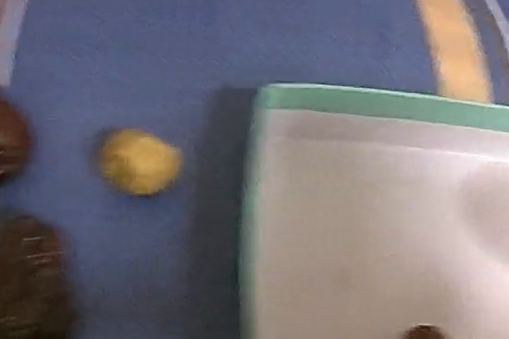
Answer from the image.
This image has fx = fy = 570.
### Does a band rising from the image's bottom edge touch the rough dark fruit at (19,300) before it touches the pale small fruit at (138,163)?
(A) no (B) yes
B

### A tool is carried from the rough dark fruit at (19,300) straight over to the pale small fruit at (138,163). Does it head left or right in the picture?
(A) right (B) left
A

